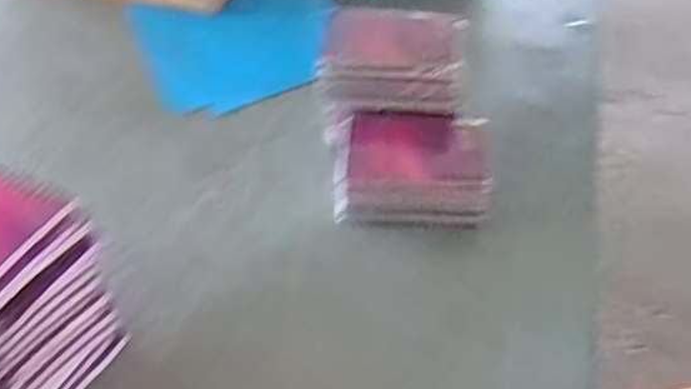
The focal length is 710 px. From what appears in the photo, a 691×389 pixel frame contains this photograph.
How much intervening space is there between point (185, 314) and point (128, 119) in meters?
0.266

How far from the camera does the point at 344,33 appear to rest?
0.749m

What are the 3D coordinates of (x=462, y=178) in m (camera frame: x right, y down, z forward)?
(0.105, -0.014, 0.625)

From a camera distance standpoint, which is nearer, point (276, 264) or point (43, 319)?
point (43, 319)

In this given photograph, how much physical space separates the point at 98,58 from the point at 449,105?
0.429m

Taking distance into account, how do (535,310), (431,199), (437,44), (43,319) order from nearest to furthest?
1. (43,319)
2. (535,310)
3. (431,199)
4. (437,44)

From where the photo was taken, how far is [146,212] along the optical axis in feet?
2.248

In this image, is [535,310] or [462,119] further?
[462,119]

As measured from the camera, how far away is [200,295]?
61.7 cm

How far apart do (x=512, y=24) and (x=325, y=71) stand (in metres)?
0.407

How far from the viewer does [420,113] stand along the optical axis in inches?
26.83

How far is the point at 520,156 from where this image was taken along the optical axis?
69.2 centimetres

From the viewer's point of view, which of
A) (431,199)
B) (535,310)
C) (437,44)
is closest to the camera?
(535,310)

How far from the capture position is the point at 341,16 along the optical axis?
0.739m

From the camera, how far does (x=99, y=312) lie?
553mm

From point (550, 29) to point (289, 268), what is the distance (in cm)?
57.4

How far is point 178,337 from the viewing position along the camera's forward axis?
23.42 inches

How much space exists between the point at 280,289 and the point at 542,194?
28.5cm

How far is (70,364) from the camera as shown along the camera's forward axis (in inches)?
21.64

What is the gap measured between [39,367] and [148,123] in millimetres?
311

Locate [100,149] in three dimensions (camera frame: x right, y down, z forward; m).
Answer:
(-0.246, -0.046, 0.747)

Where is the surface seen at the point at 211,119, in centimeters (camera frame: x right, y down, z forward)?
(-13.8, -7.9, 75.8)

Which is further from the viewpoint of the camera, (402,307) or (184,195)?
(184,195)
